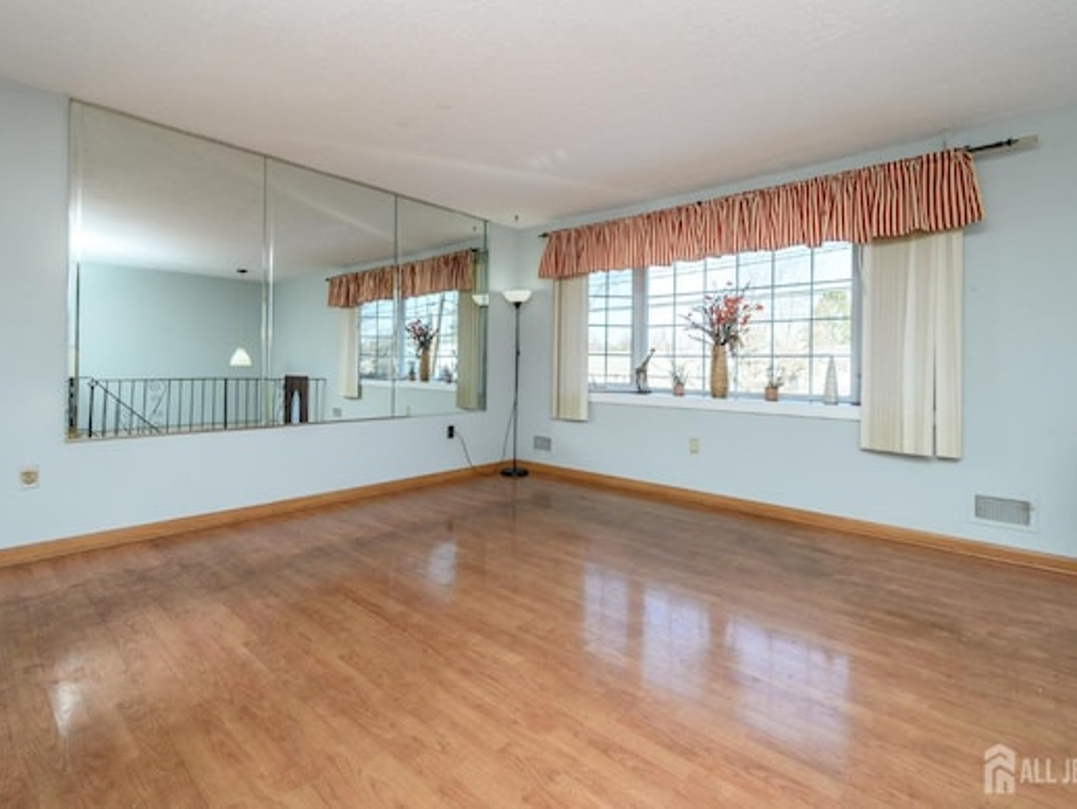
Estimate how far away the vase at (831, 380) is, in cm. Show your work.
Edges: (830, 356), (830, 405)
Real size ≈ 34.8 cm
Size in the image = 405 - 356 = 49 px
Focal length ≈ 550 px
Distance from the camera = focal length × real size / size in the image = 550 × 34.8 / 49 = 390.6 cm
